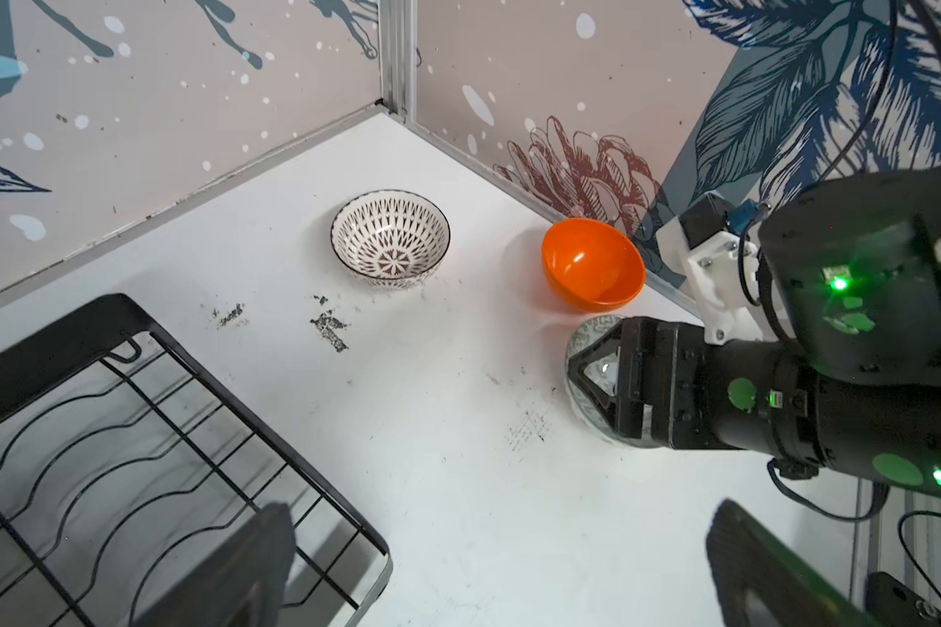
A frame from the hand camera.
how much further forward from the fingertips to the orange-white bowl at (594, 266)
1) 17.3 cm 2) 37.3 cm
2
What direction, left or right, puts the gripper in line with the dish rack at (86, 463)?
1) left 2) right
1
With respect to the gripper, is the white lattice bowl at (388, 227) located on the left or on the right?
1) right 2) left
2
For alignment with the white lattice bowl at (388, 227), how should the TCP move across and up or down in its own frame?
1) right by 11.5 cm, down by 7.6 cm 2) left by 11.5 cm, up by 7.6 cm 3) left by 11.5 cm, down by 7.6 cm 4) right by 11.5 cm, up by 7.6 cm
3
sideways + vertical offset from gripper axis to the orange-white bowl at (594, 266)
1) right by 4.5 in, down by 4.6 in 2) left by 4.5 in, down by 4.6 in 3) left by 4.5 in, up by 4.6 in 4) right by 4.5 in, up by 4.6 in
1
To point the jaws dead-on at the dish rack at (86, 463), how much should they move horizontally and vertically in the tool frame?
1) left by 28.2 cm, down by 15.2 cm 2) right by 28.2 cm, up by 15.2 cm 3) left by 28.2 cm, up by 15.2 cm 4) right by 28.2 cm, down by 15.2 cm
1
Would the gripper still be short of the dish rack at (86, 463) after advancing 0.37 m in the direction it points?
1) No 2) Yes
1
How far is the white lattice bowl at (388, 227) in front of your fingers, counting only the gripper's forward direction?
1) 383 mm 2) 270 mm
1
